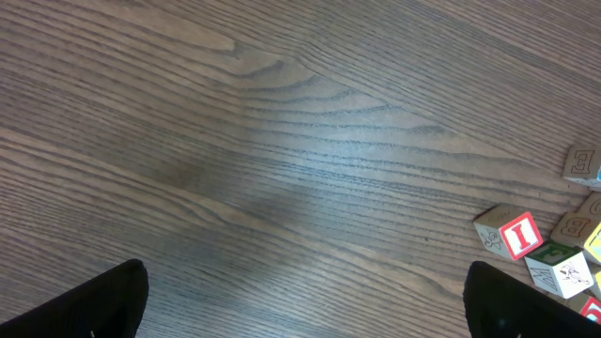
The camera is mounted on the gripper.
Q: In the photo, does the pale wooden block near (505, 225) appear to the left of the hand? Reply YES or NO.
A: NO
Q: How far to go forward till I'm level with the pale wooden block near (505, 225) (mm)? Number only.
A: 122
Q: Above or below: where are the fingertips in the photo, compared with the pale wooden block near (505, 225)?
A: below
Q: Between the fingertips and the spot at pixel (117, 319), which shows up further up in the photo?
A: the fingertips
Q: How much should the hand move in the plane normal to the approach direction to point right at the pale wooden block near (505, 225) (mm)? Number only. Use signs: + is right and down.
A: [160, 70]
